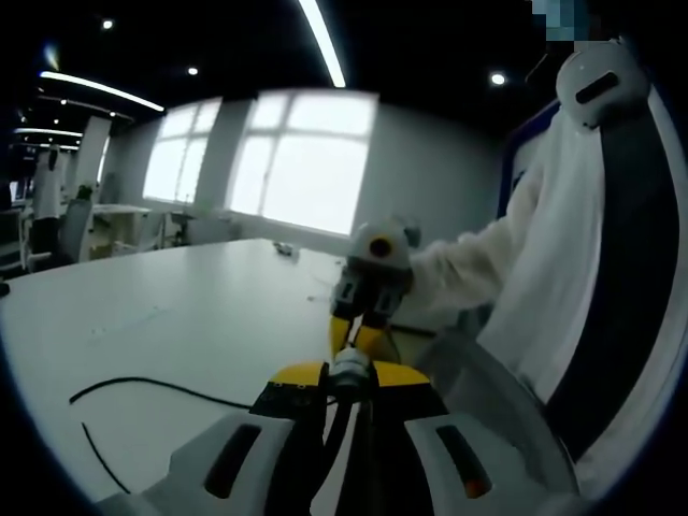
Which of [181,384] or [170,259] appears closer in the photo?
[181,384]

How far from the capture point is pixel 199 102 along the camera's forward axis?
7.924 ft

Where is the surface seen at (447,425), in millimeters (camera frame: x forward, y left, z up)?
(54, -32, -53)

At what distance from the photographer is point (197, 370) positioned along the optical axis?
343 millimetres

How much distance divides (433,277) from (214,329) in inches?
21.01

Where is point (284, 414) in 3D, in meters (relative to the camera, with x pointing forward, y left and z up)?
(0.064, 0.022, -0.054)

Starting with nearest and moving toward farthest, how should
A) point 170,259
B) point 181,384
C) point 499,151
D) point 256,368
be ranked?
1. point 181,384
2. point 256,368
3. point 170,259
4. point 499,151

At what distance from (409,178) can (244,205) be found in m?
1.980

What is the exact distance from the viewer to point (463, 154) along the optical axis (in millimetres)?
2083

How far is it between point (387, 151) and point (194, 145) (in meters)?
2.808

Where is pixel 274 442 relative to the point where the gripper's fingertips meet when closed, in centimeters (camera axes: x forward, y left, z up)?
(-6.8, 2.5, 0.6)

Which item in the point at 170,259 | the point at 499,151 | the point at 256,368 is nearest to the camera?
the point at 256,368

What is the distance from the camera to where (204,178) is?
2.551 metres

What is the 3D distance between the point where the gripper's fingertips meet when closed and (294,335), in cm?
52.7

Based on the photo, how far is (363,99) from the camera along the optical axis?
2177mm

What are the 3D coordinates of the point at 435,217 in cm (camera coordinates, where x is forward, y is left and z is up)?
(224.3, -93.5, 45.0)

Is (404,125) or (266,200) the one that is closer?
(404,125)

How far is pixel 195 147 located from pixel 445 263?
3.672m

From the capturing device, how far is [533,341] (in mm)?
171

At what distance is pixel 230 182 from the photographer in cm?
251.2

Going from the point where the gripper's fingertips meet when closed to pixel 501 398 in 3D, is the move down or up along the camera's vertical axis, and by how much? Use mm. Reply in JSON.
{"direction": "down", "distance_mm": 89}

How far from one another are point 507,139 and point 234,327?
2.926 metres

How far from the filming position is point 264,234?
259.0cm

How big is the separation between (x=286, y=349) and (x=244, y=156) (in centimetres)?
277.8

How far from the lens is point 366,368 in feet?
0.332

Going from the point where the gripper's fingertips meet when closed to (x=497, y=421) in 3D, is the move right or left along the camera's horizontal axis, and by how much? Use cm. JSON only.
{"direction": "right", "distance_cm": 15.4}

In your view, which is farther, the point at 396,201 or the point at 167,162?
the point at 167,162
